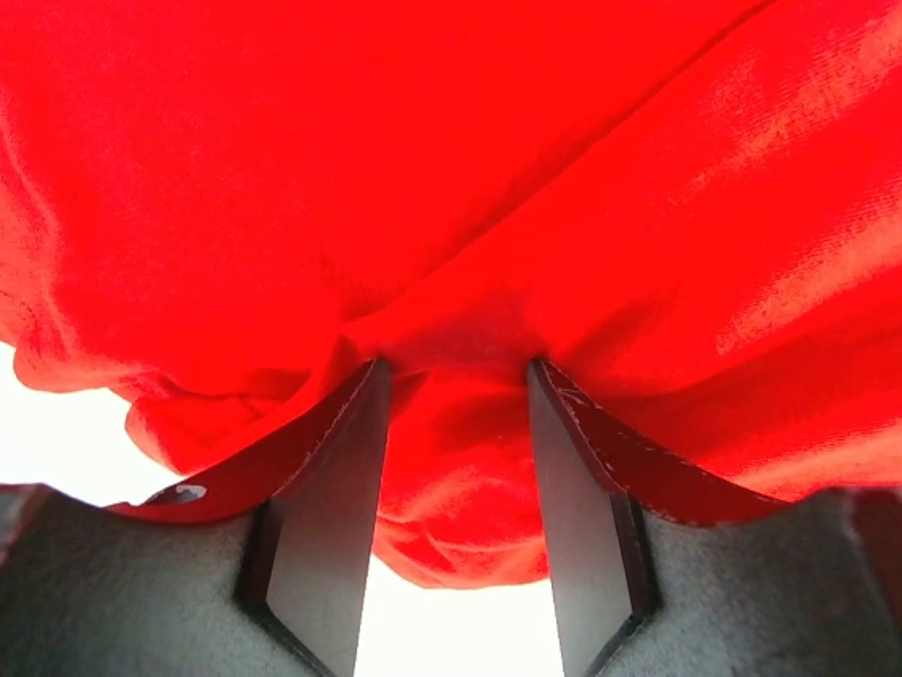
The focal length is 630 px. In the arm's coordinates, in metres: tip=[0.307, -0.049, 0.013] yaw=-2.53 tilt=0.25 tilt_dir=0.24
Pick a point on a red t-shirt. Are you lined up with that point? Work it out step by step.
Red t-shirt: at (476, 147)
Going straight down, the gripper lands at: (450, 372)
Offset right in the picture ≈ 0.003 m
Offset up in the picture ≈ 0.057 m
Picture right, in the arm's axes = (cos(yaw), sin(yaw)) = (cos(-2.53), sin(-2.53)) = (-0.819, -0.574)
Picture up, in the arm's axes = (-sin(yaw), cos(yaw)) = (0.574, -0.819)
Move = offset right × picture right + offset up × picture up = 0.003 × (-0.819, -0.574) + 0.057 × (0.574, -0.819) = (0.030, -0.048) m
Target = tip + move = (0.307, -0.049) + (0.030, -0.048) = (0.337, -0.097) m
Distance to move = √(0.030² + (-0.048)²) = 0.057 m
Lined up (within 0.02 m)? 0.057 ≥ 0.02, so no
